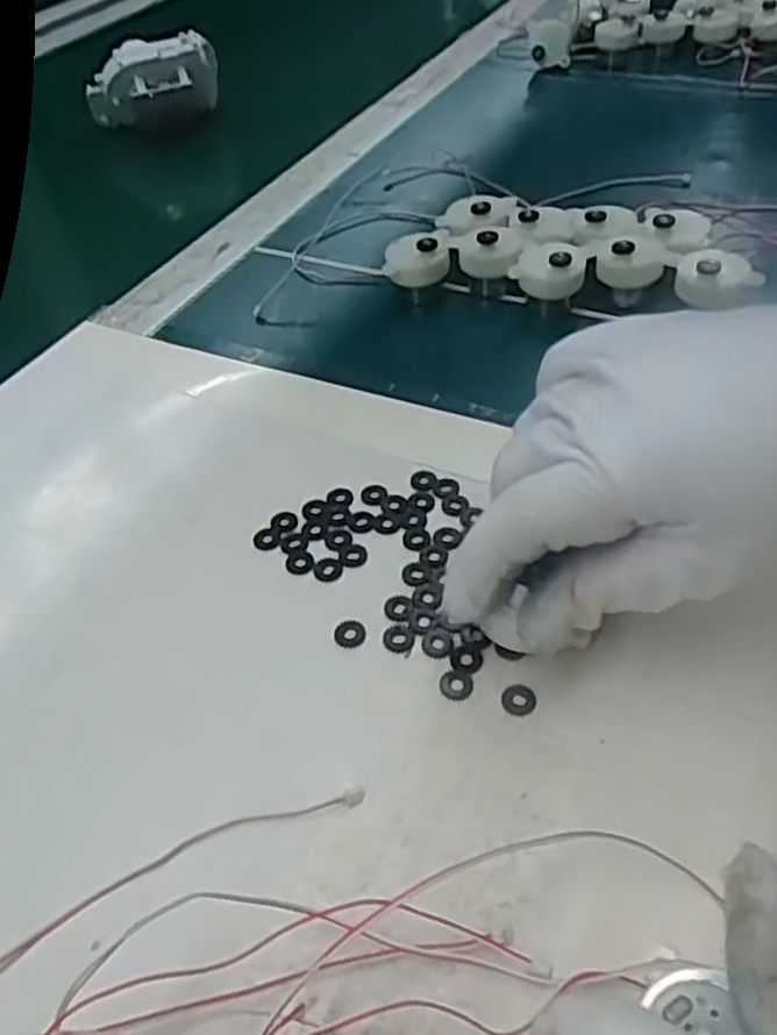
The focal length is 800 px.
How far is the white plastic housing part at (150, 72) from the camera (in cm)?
59.1
